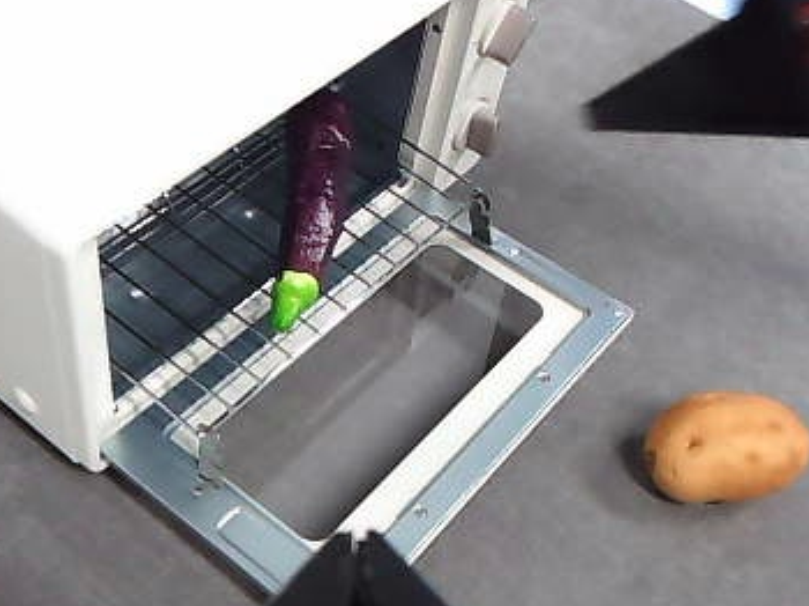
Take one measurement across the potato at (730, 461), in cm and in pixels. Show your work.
Real size ~ 6.1 cm
Opposite edges: (730, 392), (730, 500)
Apparent size = 500 - 392 = 108 px
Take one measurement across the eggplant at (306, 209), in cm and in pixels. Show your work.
Real size ~ 3.2 cm
Opposite edges: (286, 208), (344, 212)
Apparent size = sqrt((344 - 286)**2 + (212 - 208)**2) = 58 px
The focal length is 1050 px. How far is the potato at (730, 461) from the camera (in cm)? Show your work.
Distance = focal length * real size / apparent size = 1050 * 6.1 / 108 = 59.3 cm
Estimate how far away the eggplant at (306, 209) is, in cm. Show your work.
Distance = focal length * real size / apparent size = 1050 * 3.2 / 58 = 57.9 cm
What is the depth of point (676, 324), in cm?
70.5
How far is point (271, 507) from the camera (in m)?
0.58
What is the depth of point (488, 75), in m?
0.65
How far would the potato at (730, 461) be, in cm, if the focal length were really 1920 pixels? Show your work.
Distance = focal length * real size / apparent size = 1920 * 6.1 / 108 = 108.4 cm
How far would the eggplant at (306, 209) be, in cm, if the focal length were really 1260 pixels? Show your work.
Distance = focal length * real size / apparent size = 1260 * 3.2 / 58 = 69.5 cm
